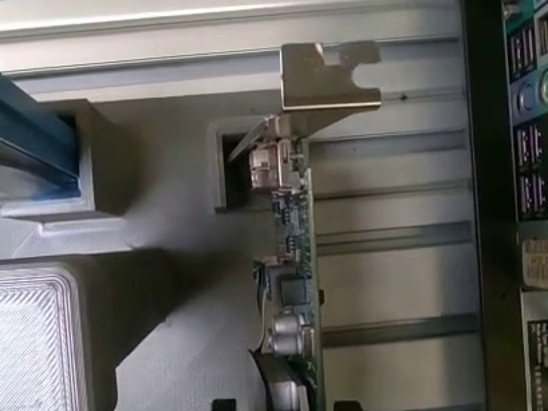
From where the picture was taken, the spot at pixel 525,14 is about 20.0 cm away.
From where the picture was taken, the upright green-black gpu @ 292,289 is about 14.9 cm away.
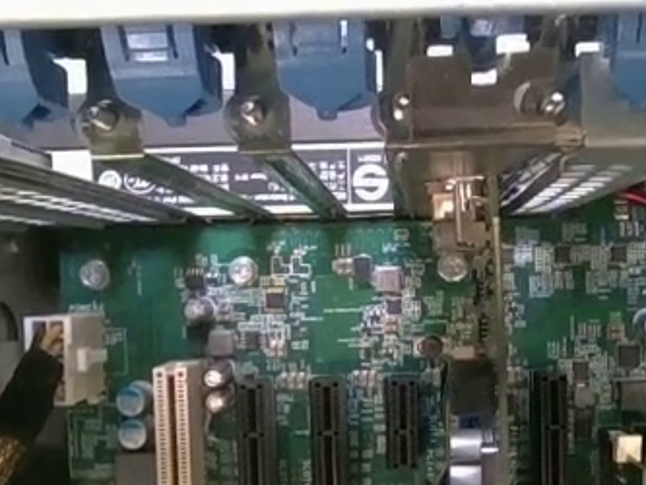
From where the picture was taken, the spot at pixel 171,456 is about 20.7 cm away.
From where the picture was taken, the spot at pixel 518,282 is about 20.9 cm away.
